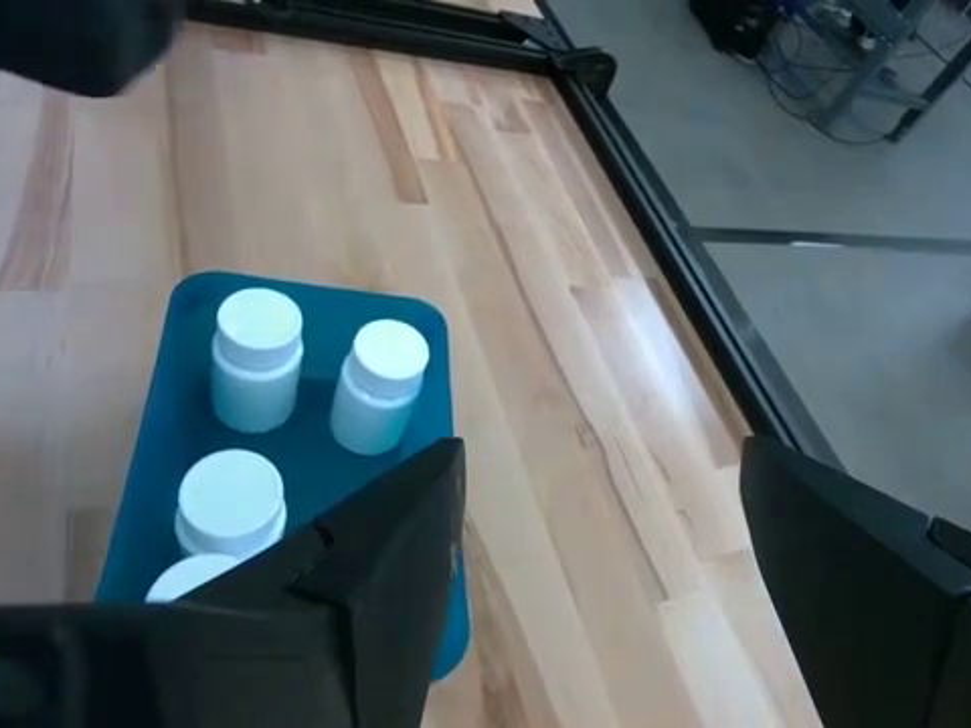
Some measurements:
### In this image, is the bottle @ (379,391) narrower than 8 centimetres? Return a boolean.
true

### distance camera the bottle @ (379,391)
[centimeters]
30.6

### Work out how far the round white cap @ (261,322) is from the camera's viewpoint. [centimeters]
29.2

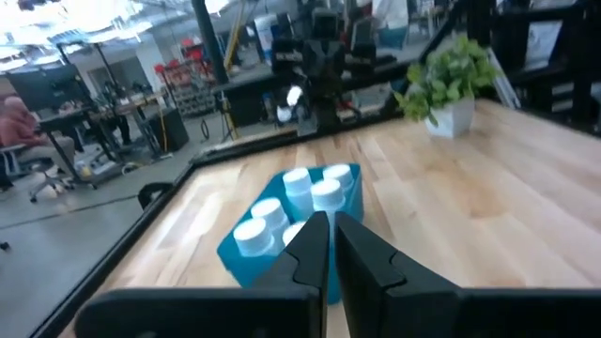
### In this image, is the round white cap @ (326,189) narrower than 1 centimetre? Return a boolean.
false

### distance camera the round white cap @ (326,189)
[centimeters]
35.9

### Work out how far the bottle @ (297,178) is from the camera's viewpoint. [centimeters]
40.5

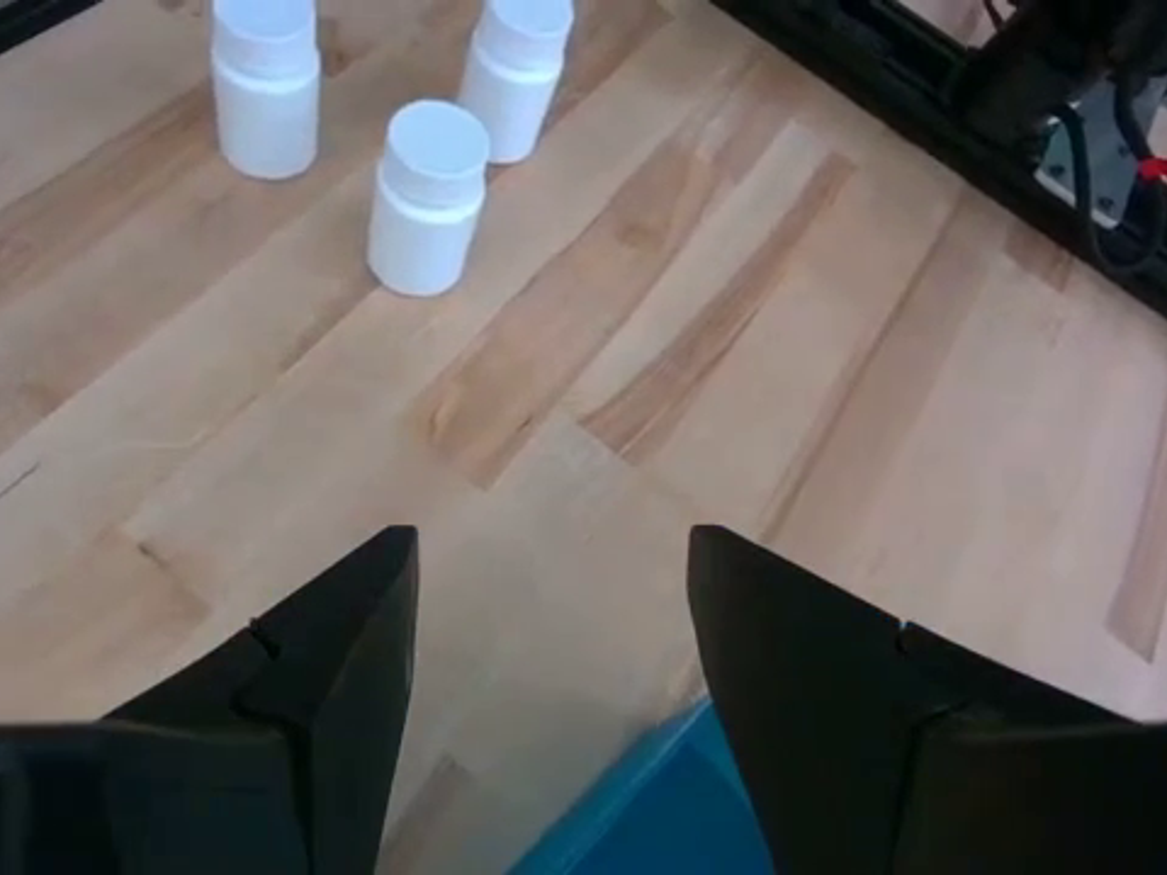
### distance camera the bottle @ (429,202)
[centimeters]
27.9

### Work out how far the round white cap @ (438,142) is from the camera's viewpoint. [centimeters]
27.2

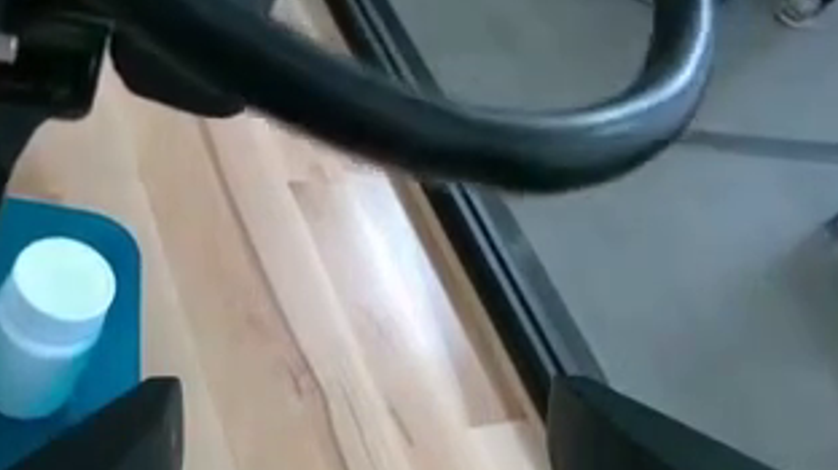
### distance camera the round white cap @ (60,288)
[centimeters]
30.1

